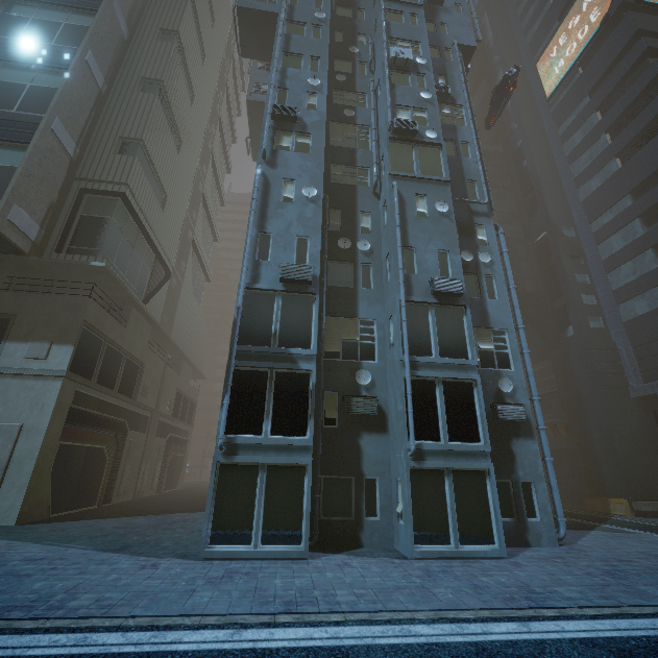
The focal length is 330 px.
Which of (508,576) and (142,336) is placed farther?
(142,336)

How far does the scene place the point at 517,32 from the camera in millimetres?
40930

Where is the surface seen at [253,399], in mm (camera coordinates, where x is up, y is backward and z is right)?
(-2360, -11094, -2494)

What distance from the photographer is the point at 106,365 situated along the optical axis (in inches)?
768

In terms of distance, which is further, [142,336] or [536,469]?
[142,336]

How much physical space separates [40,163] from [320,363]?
18142 mm

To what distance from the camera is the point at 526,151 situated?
34.2 metres

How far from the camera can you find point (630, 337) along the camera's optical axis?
25147 mm

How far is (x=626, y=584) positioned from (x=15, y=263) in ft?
88.4

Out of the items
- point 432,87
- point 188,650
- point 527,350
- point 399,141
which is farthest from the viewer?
point 432,87

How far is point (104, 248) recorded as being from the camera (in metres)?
19.3

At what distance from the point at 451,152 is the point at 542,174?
64.4ft

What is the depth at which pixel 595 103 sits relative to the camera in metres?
29.7

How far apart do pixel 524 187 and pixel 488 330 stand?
27228mm

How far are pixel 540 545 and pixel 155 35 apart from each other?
128 feet

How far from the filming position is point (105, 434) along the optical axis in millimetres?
19496

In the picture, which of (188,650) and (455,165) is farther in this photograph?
(455,165)

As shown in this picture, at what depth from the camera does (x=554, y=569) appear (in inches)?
357

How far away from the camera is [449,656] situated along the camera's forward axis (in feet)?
15.8

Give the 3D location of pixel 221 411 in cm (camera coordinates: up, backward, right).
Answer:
(-262, -1060, -341)

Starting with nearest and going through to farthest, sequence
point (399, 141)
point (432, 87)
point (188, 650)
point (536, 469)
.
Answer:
1. point (188, 650)
2. point (536, 469)
3. point (399, 141)
4. point (432, 87)

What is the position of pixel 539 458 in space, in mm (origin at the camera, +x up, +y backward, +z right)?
(-5019, -12922, 8174)

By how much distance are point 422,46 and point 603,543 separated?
86.8 ft
